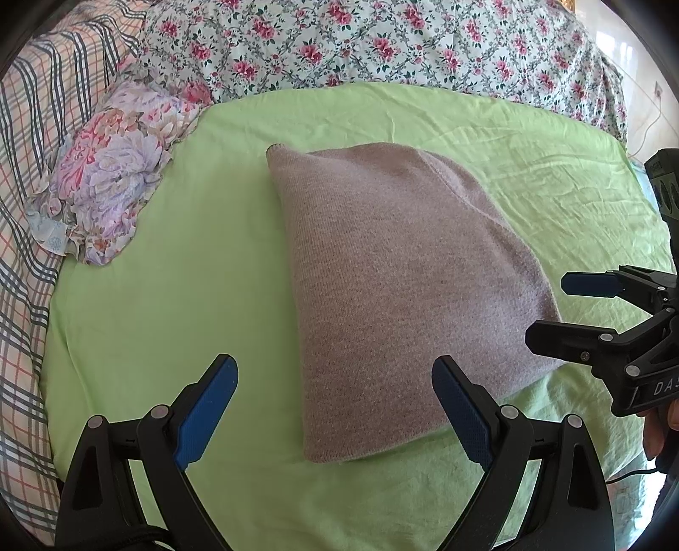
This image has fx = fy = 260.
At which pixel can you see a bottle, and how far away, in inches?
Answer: No bottle in view, so I can't say.
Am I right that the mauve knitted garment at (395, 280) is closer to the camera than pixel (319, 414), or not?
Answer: no
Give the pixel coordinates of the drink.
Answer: I can't see the drink here.
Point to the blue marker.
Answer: I can't spot any blue marker.
